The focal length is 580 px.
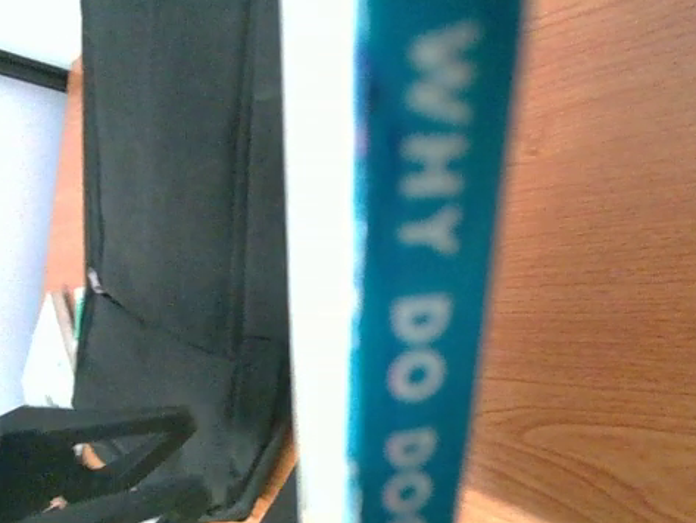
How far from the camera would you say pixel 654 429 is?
19.3 cm

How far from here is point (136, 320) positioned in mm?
437

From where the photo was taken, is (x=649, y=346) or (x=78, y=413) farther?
(x=78, y=413)

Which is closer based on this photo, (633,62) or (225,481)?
(633,62)

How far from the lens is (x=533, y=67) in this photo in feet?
0.816

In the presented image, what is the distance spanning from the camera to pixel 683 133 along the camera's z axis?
198 millimetres

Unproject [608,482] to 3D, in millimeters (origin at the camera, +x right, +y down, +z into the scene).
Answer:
(92, 78, 202)

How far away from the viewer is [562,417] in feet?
0.714

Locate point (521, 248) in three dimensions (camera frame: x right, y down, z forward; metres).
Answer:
(0.072, -0.005, 0.241)

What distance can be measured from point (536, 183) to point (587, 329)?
2.50 inches

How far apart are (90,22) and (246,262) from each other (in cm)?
31.3

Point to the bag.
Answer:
(172,204)

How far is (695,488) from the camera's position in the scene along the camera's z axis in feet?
0.595

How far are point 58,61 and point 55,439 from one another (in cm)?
77.8

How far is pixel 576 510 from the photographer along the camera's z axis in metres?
0.209

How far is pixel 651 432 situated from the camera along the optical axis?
0.636 ft

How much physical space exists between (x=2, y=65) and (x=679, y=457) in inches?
37.70

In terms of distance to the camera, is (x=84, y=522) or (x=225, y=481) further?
(x=225, y=481)
